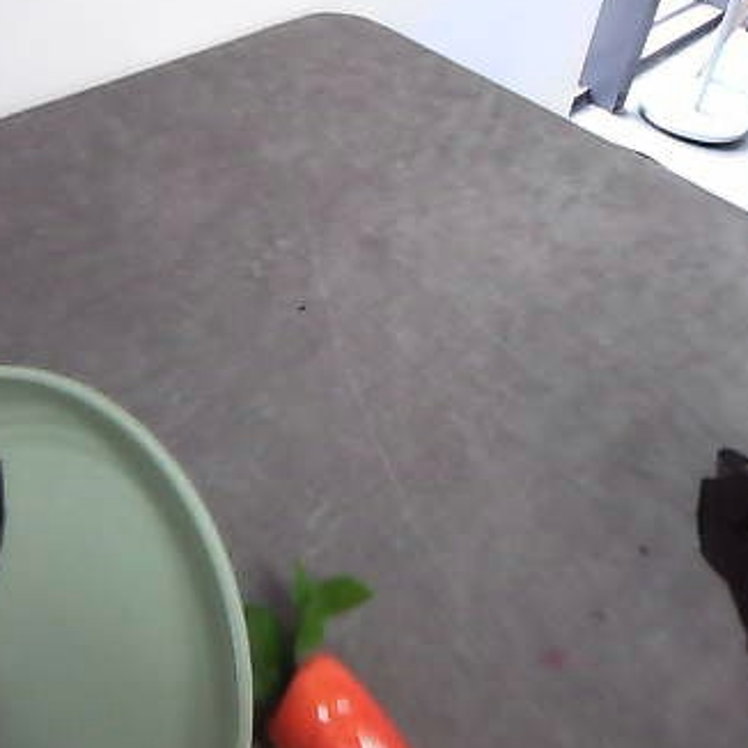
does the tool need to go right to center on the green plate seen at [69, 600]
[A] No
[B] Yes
[A]
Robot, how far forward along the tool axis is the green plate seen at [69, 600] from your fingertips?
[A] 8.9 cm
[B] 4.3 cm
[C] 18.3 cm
[C]
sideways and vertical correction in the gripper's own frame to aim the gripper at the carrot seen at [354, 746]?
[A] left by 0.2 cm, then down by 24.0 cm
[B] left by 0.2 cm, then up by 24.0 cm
[A]
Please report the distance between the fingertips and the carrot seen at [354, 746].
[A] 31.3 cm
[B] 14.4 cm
[A]
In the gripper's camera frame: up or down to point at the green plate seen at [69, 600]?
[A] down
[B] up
[A]
